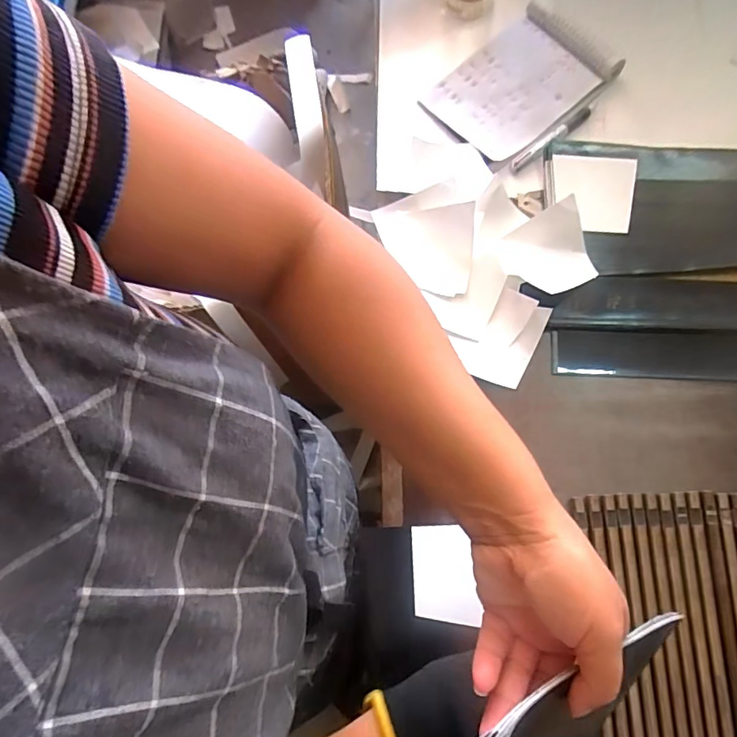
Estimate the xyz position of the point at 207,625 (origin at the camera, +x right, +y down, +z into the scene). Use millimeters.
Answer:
(-63, 103, 190)

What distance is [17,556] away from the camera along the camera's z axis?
0.151 m

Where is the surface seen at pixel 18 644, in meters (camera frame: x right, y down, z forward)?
(-0.101, 0.082, 0.144)

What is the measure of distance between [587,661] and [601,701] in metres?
0.023

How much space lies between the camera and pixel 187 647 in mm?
182

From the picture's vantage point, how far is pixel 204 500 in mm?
192

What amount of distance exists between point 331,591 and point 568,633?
0.630 ft

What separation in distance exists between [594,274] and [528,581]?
15.70 inches

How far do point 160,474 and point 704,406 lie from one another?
50.6cm

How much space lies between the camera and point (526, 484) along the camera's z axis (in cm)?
23.3

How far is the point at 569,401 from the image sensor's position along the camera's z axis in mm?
479

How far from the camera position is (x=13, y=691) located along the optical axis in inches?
5.54

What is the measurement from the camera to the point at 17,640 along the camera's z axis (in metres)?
0.144

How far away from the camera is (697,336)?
490 millimetres

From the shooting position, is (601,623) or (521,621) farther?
(521,621)

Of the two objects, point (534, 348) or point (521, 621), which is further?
point (534, 348)

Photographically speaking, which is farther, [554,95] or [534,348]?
[554,95]

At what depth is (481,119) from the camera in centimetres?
63.7

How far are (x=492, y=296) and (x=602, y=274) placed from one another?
0.407 feet

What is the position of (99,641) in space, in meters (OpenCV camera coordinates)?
(-0.089, 0.093, 0.163)

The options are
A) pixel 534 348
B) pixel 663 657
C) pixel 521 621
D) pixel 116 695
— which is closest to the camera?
pixel 116 695

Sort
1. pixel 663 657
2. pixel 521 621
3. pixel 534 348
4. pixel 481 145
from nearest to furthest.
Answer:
pixel 521 621, pixel 663 657, pixel 534 348, pixel 481 145

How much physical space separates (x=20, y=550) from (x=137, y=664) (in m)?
0.057
